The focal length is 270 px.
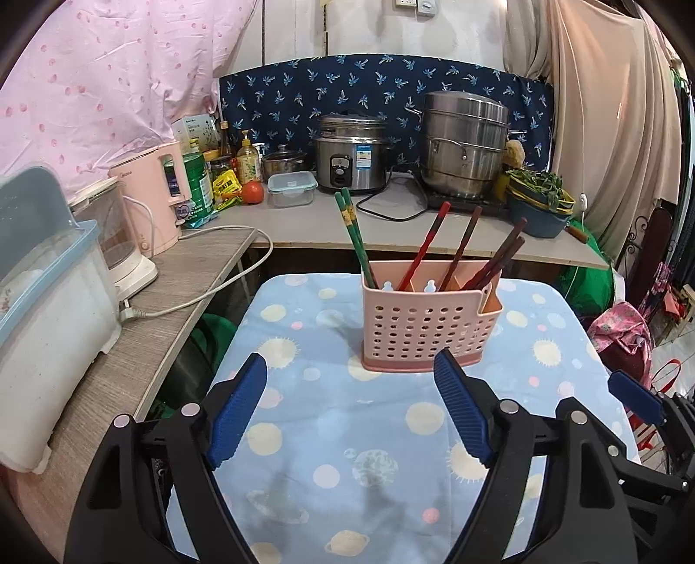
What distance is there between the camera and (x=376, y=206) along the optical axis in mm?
776

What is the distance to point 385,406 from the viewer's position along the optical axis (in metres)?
0.318

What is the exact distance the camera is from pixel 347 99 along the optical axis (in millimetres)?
874

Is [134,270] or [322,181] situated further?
[322,181]

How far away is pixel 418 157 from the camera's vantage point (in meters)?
1.035

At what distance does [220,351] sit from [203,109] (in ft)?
3.216

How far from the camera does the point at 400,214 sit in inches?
28.52

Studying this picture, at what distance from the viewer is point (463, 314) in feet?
0.977

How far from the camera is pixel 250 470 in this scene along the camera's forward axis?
0.792 ft

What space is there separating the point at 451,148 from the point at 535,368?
0.596 metres

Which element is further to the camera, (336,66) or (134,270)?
(336,66)

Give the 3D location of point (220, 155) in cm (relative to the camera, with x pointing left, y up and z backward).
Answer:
(49.6, 49.0, -87.0)

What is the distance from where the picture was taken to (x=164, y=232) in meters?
0.518

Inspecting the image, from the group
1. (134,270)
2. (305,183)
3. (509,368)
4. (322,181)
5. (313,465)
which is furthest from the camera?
(322,181)

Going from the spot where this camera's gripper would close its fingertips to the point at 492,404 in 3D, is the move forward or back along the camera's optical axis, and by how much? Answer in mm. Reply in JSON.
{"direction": "back", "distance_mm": 57}

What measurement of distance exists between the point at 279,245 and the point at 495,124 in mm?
676

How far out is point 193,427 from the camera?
0.061 meters

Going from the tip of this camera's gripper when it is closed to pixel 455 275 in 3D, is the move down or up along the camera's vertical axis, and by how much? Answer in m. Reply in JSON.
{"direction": "up", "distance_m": 0.043}

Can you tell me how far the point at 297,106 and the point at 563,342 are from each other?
3.817 ft

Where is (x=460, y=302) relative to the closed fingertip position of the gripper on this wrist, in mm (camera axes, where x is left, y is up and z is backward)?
(-127, 11, -155)

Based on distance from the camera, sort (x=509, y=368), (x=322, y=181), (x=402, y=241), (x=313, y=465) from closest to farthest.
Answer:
(x=313, y=465) → (x=509, y=368) → (x=402, y=241) → (x=322, y=181)

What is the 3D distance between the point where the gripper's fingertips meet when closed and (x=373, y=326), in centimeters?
19.2

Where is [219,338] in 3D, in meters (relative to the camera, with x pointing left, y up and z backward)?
(0.344, -0.151, -0.642)

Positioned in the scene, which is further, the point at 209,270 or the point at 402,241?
the point at 402,241

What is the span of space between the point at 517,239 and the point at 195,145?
2.983 feet

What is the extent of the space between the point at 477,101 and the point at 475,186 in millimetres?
262

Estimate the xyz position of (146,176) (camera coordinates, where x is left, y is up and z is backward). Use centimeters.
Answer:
(44.4, 23.0, -42.7)
